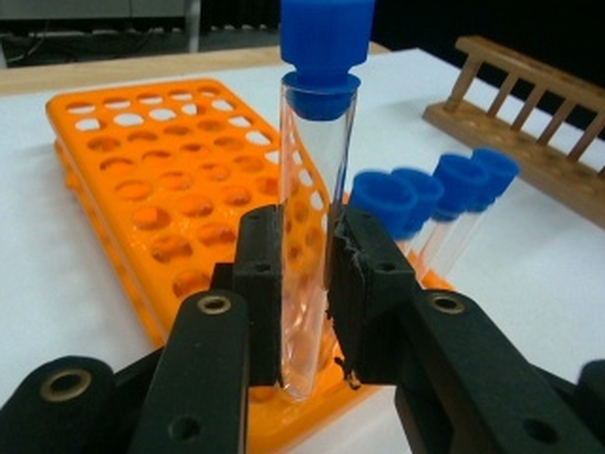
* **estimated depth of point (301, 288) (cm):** 8.8
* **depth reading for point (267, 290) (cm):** 7.9
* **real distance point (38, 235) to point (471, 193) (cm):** 22.3
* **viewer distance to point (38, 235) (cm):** 22.2
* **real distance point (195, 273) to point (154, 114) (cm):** 13.8
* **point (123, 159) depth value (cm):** 21.5
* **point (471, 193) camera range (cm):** 13.5
